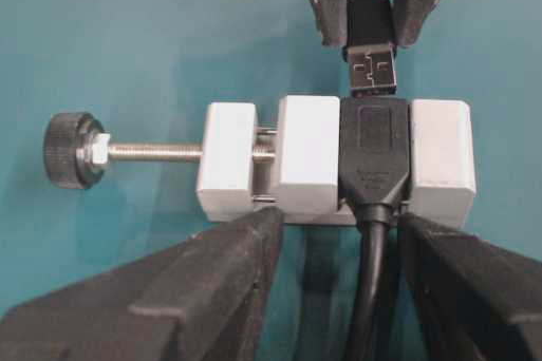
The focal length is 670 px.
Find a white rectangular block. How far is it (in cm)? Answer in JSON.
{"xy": [438, 159], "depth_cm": 14.7}
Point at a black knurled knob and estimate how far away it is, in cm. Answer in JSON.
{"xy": [74, 150], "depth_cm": 15.1}
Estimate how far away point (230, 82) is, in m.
0.188
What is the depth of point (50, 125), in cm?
15.3
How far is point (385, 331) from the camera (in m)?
0.153
